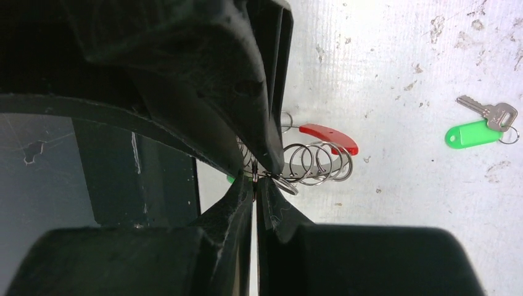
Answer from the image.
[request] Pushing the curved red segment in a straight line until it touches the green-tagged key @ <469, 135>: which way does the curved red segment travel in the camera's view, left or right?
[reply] right
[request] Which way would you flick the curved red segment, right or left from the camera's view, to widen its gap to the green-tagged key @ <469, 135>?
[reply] left
